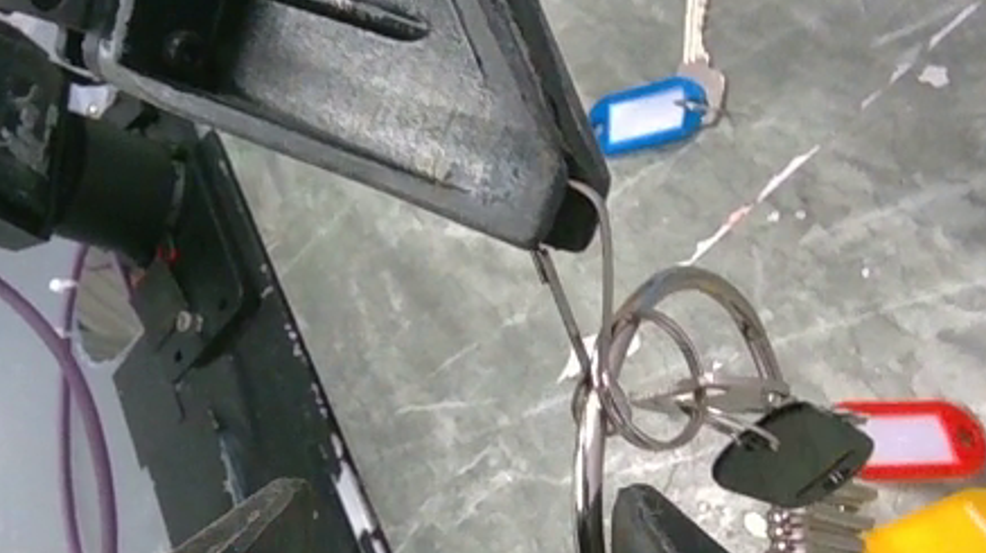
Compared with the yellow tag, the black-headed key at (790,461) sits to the left in the photo.
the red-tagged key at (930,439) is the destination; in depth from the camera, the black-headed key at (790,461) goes farther
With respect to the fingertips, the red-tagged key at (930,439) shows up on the right side of the frame.
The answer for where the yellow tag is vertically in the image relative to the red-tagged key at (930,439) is down.
